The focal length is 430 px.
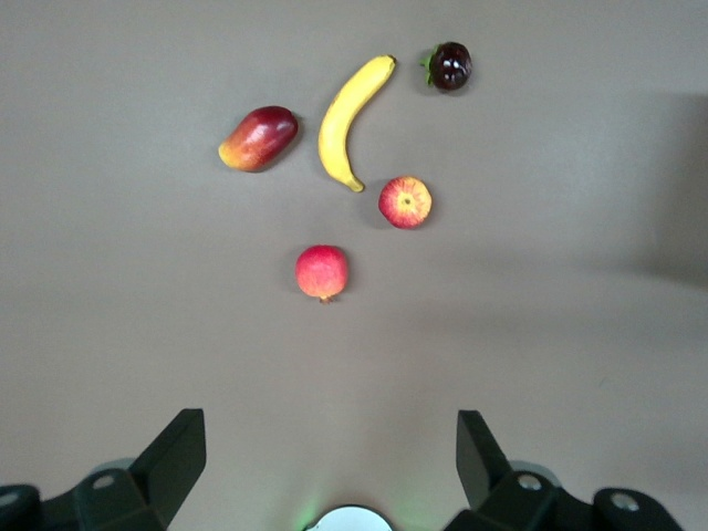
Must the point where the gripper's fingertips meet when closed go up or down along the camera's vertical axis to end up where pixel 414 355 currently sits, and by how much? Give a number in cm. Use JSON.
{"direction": "down", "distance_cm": 7.6}

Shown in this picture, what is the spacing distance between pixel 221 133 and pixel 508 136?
42.7cm

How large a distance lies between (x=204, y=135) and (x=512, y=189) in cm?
47.2

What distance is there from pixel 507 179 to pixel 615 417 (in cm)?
42.7

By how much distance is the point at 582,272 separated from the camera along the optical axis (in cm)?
65.4

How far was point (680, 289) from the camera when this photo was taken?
650 mm

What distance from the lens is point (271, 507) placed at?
2.478 feet

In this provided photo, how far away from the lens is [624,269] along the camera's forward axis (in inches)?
25.58

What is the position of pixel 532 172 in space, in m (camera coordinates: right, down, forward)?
(0.259, -0.146, 0.633)

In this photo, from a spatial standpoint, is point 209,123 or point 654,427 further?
point 654,427

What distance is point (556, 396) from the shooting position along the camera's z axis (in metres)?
0.691

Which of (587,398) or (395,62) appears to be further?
(587,398)

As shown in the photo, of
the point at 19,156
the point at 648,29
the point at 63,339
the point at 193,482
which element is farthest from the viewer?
the point at 63,339

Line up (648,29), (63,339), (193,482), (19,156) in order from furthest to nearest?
(63,339), (19,156), (648,29), (193,482)

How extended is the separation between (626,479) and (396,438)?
390mm

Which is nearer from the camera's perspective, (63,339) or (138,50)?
(138,50)

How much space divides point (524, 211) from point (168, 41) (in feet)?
1.922

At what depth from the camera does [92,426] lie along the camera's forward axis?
2.445ft

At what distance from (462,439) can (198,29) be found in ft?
2.239

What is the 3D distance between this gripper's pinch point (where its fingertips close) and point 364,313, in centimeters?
52.1

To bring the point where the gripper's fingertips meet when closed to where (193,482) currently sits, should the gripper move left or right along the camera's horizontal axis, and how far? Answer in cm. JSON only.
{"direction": "left", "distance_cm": 4.4}

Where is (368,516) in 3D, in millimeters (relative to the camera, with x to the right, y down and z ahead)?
(20, 424, 735)

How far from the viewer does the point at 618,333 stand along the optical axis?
0.668 metres

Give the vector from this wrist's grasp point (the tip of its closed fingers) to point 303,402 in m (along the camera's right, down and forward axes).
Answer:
(-0.080, 0.158, 0.553)

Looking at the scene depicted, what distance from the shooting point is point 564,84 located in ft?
1.999

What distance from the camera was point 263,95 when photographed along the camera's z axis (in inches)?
24.94

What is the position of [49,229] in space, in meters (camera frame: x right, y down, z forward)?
(-0.498, -0.066, 0.686)
